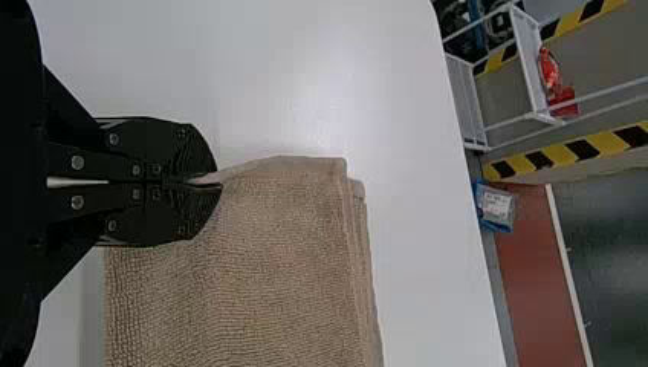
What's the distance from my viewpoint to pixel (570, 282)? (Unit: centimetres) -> 218 cm.
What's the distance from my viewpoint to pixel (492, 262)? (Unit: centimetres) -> 173 cm.
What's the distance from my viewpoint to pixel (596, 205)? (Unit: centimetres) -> 274 cm.
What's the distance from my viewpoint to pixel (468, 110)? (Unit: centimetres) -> 177 cm.
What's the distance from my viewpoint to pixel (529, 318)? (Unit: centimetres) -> 182 cm.
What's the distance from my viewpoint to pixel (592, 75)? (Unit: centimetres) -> 154 cm.
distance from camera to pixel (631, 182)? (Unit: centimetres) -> 337 cm.
